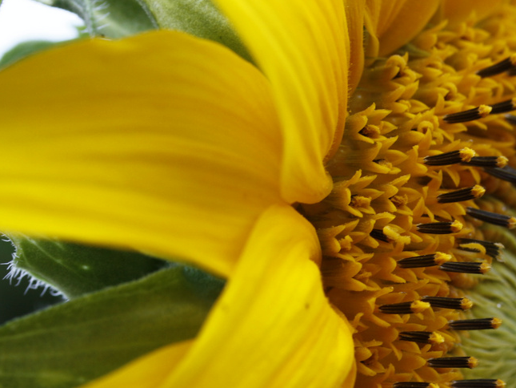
**Question:** How much farther than the surface at (x=22, y=154) is the flower center disc at (x=490, y=348) from the camera (centimeters)? Just the number.
**Answer:** 5.8

**Question:** Tell me the distance from the viewpoint to the green sepal at (x=79, y=264). (Unit: centimeters) Just the number.
**Answer:** 21.4

**Question:** Is the pointed green leaf tip at (x=88, y=2) out past 14 centimetres from the camera?
**Answer:** Yes.

**Question:** How far is the surface at (x=401, y=72) from me, looking through this camera (centimeters)? Just the number.
**Answer:** 24.0

**Question:** I want to know how far the surface at (x=368, y=118) is from the camera. (Unit: centimeters) Just the number.
**Answer:** 23.3

**Question:** What's the depth of the surface at (x=426, y=104) in this frame (centimeters)? Just the number.
**Answer:** 24.1

